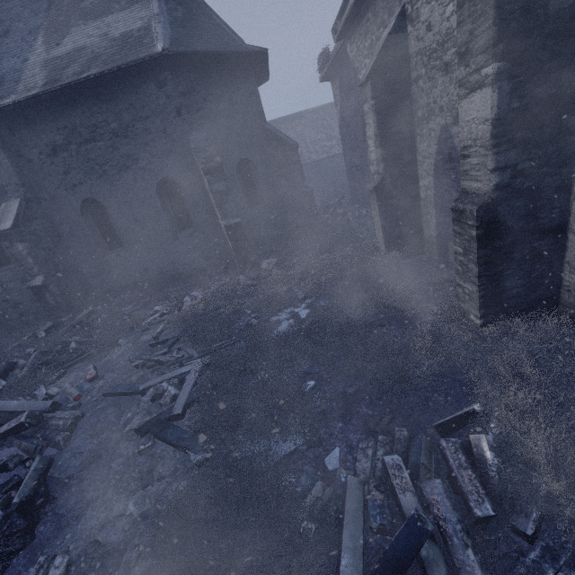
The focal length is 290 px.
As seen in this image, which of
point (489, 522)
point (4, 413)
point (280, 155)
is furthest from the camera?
point (280, 155)

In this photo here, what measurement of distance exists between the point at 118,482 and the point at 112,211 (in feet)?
30.5

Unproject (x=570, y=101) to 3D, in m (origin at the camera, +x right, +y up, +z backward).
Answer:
(3.31, 2.17, -3.36)

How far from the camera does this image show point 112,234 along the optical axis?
36.0ft

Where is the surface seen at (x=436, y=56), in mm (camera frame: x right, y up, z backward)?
(2948, 4586, -5699)

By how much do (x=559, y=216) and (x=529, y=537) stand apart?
12.4 ft

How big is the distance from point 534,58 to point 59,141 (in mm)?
12291

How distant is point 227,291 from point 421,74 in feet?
23.8

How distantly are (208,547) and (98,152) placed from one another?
11372mm

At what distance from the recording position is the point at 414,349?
468 cm

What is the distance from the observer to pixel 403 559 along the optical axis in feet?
7.46

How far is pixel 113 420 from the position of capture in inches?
211

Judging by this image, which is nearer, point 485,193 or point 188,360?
point 485,193

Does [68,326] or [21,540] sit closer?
[21,540]

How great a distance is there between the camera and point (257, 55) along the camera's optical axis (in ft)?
34.8

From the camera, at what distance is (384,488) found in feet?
9.46

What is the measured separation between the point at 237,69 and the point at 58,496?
12.6 meters

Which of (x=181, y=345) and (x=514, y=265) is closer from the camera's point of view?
(x=514, y=265)

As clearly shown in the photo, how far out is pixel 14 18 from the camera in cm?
1016

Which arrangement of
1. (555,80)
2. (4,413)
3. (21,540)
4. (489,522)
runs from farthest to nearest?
(4,413), (21,540), (555,80), (489,522)

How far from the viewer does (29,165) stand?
32.0ft

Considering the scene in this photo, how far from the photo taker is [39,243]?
9805 mm

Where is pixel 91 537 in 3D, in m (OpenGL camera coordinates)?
(-2.40, -3.06, -3.52)
